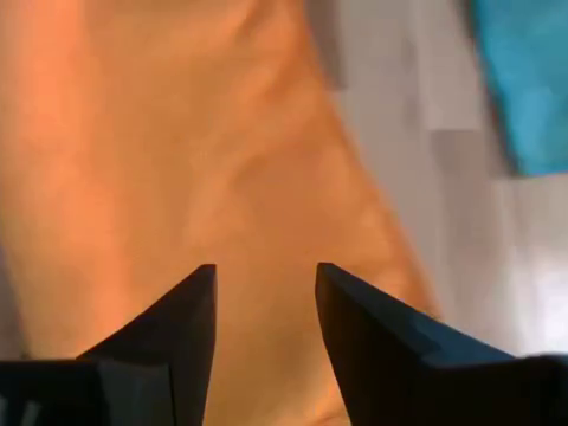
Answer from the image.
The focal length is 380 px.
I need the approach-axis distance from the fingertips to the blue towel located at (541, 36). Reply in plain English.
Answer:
Around 135 millimeters to go.
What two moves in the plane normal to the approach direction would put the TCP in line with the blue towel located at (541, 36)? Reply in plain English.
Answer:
159 millimeters to the right and 74 millimeters up to line up with the blue towel located at (541, 36).
